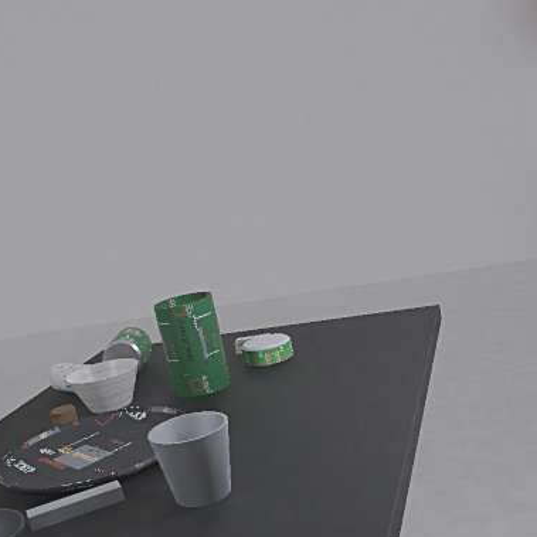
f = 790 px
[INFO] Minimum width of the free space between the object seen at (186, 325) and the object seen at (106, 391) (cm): 4.7 cm
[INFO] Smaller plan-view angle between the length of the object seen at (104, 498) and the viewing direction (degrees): 69°
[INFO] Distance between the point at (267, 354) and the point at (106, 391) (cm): 27.1 cm
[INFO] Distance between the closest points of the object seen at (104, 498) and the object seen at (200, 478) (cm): 6.2 cm
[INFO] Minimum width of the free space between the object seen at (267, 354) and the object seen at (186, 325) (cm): 5.1 cm
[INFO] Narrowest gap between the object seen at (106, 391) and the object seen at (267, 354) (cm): 17.9 cm
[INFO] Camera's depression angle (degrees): 9°
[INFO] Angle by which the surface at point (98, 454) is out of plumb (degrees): 90°
